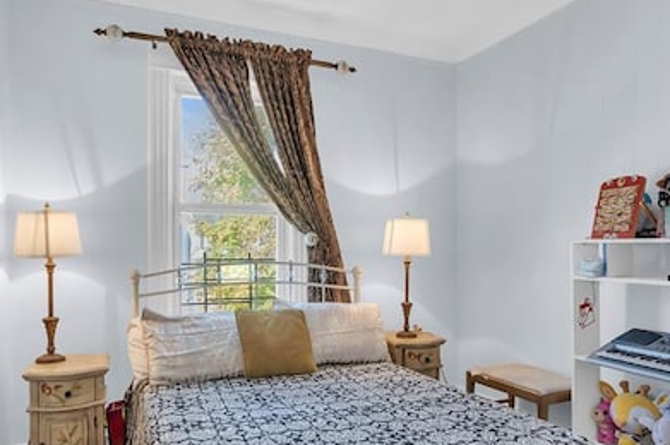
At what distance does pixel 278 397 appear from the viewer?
227cm

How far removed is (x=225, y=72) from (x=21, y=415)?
2.33 m

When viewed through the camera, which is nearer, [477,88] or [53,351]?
[53,351]

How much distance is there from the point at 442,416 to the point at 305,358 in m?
0.92

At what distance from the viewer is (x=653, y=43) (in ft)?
9.05

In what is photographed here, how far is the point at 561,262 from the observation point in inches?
127

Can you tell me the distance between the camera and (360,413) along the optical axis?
80.6 inches

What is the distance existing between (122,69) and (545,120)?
2618 mm

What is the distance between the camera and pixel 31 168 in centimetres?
303

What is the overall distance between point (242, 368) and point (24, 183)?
163 cm

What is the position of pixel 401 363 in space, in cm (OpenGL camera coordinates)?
(42, -90, -332)

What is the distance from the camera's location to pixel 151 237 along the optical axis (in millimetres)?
3272

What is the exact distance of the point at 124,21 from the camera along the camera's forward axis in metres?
3.28

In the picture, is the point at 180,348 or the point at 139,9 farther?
the point at 139,9

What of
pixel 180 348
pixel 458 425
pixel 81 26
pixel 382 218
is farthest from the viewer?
pixel 382 218

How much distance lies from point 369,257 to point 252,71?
1492 millimetres

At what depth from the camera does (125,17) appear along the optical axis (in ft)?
10.8

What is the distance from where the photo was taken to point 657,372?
232cm

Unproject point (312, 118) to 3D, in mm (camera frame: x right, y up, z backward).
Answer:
(-149, 689, -3643)

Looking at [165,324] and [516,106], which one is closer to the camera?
[165,324]

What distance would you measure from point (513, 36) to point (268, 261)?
2250 millimetres

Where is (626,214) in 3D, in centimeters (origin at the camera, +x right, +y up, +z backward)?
(143, 3, -262)

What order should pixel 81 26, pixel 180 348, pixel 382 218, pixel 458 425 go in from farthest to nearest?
1. pixel 382 218
2. pixel 81 26
3. pixel 180 348
4. pixel 458 425
